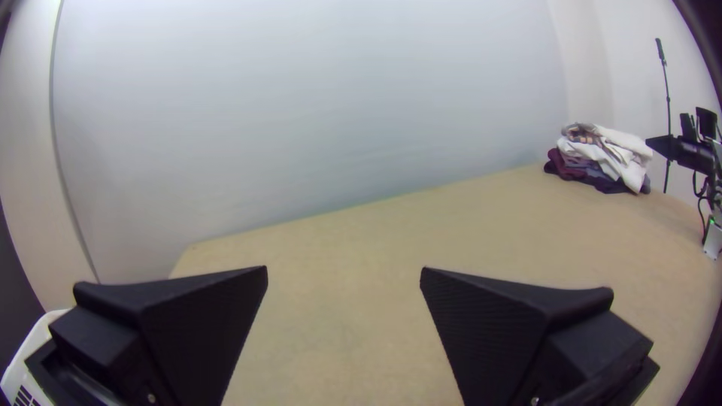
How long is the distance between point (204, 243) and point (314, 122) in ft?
1.117

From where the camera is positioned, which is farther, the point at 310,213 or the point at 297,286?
the point at 310,213

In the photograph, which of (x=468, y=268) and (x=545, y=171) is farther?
(x=545, y=171)

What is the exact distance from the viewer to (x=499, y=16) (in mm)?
556

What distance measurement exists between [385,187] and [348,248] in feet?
0.975

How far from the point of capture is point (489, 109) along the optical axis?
0.646 metres

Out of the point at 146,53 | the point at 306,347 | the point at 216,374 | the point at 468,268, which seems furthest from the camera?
the point at 146,53

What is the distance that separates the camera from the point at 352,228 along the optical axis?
43.1 cm

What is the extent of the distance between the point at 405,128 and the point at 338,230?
328 millimetres

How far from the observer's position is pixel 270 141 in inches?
20.86

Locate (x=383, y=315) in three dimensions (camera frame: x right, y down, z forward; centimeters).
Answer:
(4.0, 10.6, 24.0)

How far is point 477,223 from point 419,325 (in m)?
0.231

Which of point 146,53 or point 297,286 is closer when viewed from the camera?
point 297,286

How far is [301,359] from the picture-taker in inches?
7.88

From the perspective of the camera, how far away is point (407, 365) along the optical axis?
18.0cm

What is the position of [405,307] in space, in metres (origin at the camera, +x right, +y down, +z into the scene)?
(0.064, 0.101, 0.245)

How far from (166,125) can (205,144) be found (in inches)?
4.31

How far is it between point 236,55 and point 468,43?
60.9 centimetres

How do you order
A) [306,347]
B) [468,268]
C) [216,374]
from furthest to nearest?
[468,268], [306,347], [216,374]

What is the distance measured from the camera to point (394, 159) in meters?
0.616

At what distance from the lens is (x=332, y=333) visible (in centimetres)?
22.7

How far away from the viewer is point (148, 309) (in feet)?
0.135

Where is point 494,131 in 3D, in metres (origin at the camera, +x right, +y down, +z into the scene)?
(0.463, -0.233, 0.673)
